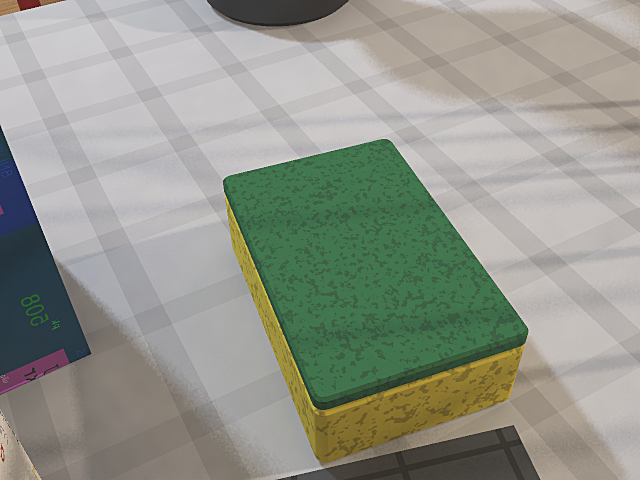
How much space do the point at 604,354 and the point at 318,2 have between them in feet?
0.862

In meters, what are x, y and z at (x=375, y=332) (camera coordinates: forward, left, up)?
(0.215, -0.017, -0.028)

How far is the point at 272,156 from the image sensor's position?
0.336m

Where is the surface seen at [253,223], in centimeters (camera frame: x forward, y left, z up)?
(25.0, 2.3, 0.6)

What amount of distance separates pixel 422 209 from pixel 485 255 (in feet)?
0.158

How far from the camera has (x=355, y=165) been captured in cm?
27.2

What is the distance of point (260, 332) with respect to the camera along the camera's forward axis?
0.262 meters

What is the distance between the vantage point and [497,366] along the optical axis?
220 mm

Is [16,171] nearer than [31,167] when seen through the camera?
Yes

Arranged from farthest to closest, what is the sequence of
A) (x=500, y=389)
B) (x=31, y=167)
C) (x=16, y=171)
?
(x=31, y=167), (x=500, y=389), (x=16, y=171)

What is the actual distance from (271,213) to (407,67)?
17.2cm

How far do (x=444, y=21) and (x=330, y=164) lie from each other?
0.641 ft

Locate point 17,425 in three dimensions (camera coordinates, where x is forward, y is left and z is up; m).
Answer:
(0.236, 0.099, -0.061)

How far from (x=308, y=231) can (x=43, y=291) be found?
8.7 cm

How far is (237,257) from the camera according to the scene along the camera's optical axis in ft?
0.930

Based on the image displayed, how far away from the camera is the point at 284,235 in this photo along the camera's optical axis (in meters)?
0.246

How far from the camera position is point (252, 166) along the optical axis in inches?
13.04

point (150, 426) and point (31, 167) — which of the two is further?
point (31, 167)

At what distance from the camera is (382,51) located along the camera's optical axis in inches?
15.84

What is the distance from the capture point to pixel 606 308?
0.875 ft

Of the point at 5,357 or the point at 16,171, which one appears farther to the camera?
the point at 5,357

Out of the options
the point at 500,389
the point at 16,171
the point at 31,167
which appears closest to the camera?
the point at 16,171

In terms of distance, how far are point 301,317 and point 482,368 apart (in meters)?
0.057
